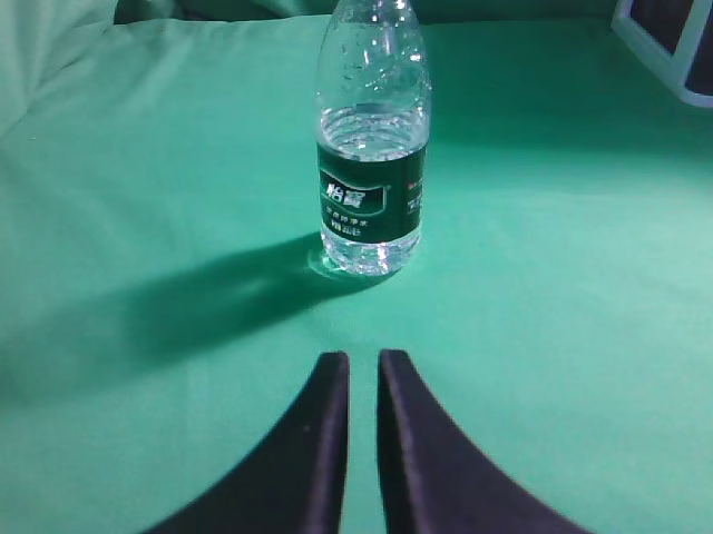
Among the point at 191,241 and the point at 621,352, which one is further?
the point at 191,241

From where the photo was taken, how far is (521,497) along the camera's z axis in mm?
68

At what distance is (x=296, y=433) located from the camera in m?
0.083

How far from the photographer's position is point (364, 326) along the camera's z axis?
0.298m

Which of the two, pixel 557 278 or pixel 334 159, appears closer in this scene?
pixel 334 159

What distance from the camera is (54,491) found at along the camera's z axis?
231 mm

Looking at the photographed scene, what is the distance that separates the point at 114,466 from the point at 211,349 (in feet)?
0.228

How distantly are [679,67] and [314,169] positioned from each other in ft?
1.219

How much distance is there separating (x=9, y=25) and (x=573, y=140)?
1.607 ft

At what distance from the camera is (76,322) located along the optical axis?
303 millimetres

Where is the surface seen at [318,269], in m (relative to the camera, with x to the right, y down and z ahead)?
(-0.023, 0.013, 0.334)

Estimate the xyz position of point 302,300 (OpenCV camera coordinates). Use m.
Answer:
(-0.031, 0.030, 0.314)

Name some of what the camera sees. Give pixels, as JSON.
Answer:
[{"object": "clear water bottle", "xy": [370, 189]}]

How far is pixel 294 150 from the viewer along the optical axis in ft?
1.459

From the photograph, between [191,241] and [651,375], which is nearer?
[651,375]

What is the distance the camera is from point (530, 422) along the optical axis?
252 mm

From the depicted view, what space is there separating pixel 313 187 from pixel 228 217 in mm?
67

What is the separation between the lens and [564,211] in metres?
0.379
